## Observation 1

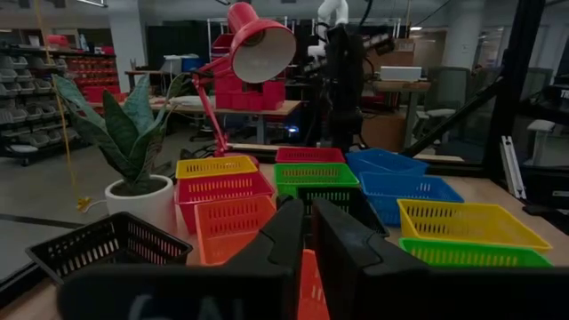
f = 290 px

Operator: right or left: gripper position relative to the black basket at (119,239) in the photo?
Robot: right
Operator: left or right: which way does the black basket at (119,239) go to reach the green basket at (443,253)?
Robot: right
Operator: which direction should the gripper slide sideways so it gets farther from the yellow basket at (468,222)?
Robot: left
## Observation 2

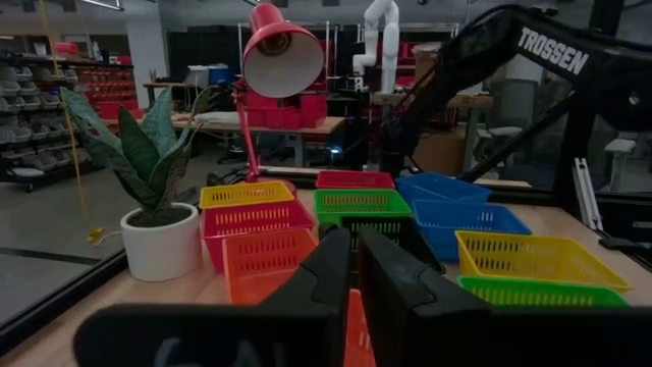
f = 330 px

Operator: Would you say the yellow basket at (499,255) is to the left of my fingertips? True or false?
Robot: false
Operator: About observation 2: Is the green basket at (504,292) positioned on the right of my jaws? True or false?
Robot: true
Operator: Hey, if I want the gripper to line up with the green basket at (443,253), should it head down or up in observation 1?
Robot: down
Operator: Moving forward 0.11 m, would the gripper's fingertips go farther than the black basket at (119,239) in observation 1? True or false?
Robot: false
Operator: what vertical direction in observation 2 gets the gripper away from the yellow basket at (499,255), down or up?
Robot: up
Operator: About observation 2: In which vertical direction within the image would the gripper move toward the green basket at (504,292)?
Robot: down
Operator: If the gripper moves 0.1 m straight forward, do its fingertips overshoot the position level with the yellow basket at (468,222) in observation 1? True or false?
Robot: false
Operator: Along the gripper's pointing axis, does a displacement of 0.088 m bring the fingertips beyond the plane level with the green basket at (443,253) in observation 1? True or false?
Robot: false
